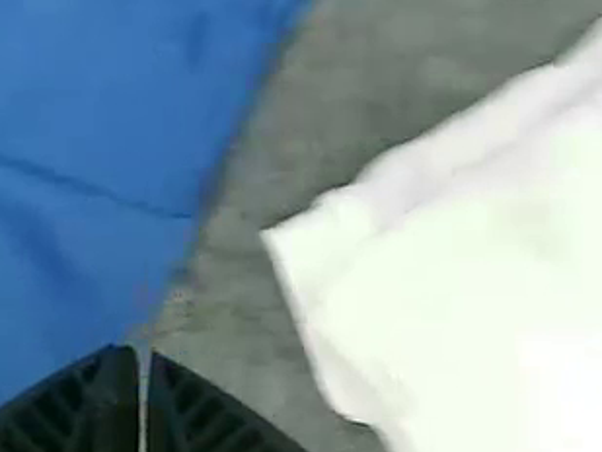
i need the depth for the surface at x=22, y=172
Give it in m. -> 0.238 meters.
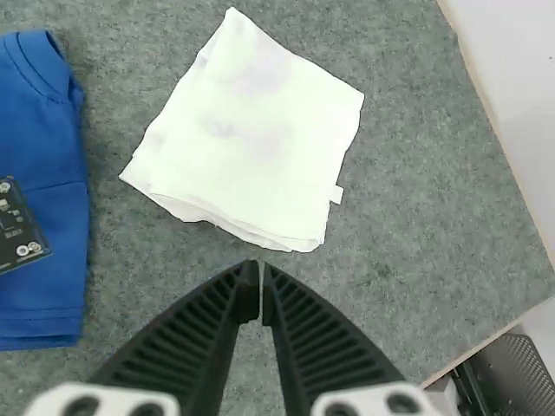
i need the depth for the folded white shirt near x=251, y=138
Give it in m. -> 0.307 meters.
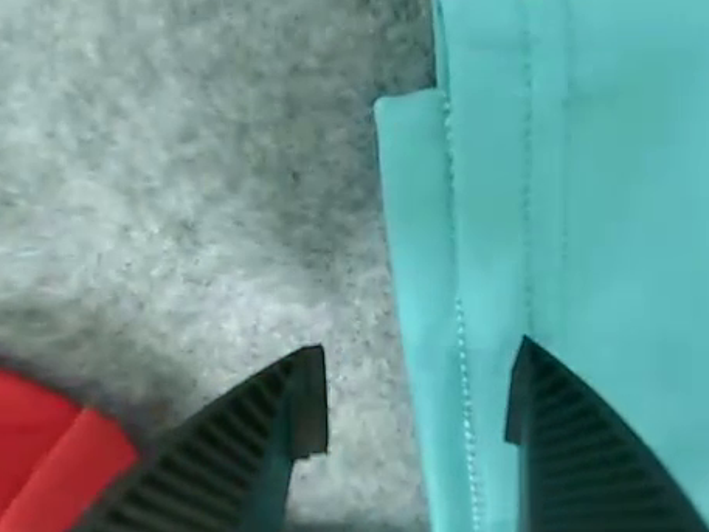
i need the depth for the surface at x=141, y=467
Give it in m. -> 0.097 meters.
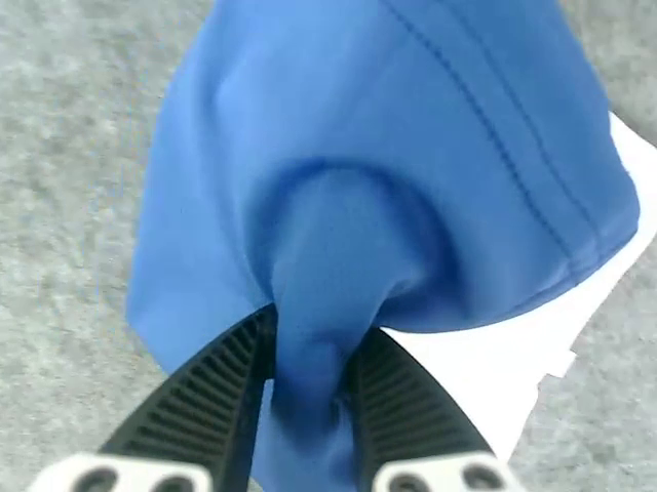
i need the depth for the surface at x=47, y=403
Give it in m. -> 0.231 meters.
